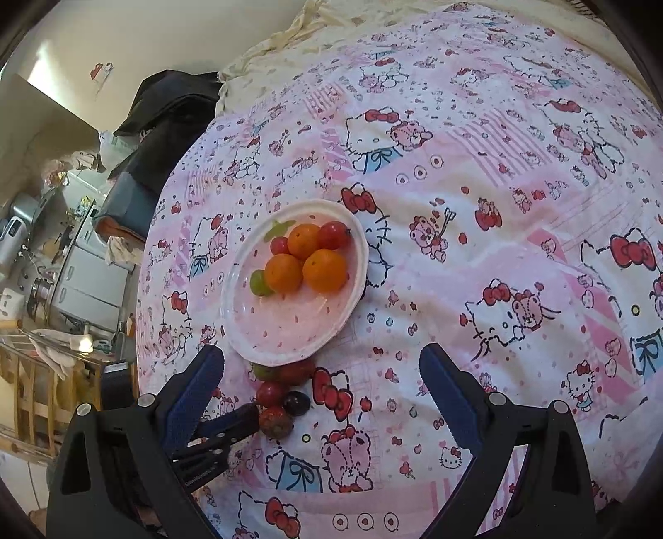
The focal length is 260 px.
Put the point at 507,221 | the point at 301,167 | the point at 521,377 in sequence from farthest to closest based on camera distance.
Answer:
the point at 301,167 > the point at 507,221 > the point at 521,377

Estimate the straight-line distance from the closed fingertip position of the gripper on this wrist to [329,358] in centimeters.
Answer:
11.2

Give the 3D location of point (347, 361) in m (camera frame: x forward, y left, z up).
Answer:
(0.224, -0.025, -0.079)

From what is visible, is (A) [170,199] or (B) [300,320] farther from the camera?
(A) [170,199]

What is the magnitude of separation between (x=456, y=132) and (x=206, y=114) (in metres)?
1.099

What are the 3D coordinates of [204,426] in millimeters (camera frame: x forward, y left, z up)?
(200, 114, -148)

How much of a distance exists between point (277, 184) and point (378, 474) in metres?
0.384

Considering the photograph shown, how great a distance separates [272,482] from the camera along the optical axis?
0.183 m

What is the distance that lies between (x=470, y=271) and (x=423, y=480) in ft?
0.558

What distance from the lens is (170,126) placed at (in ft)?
2.537

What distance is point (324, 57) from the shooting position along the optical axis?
22.68 inches

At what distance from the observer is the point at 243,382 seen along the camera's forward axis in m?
0.269

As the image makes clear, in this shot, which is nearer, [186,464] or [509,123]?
[186,464]

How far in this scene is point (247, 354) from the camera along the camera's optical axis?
10.08 inches

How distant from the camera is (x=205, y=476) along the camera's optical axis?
0.131 m

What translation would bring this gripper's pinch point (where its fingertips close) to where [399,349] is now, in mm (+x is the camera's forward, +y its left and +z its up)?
(71, -64, -25)

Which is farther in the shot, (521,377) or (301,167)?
(301,167)

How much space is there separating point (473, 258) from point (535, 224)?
0.227 feet

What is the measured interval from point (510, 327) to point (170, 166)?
36.45 inches

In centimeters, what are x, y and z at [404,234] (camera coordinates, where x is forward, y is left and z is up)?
(24.0, -8.2, 4.0)

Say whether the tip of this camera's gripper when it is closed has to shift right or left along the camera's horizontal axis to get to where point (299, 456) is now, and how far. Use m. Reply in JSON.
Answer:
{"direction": "left", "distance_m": 0.020}

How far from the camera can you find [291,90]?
0.549 m

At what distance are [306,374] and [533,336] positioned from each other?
0.653ft

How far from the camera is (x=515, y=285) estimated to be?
150 mm

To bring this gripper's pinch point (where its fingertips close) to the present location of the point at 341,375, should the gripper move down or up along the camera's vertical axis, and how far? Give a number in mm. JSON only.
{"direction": "down", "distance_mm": 55}

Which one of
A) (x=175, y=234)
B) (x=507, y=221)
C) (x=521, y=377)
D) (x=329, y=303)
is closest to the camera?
(x=521, y=377)

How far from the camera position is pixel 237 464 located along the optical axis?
8.07 inches
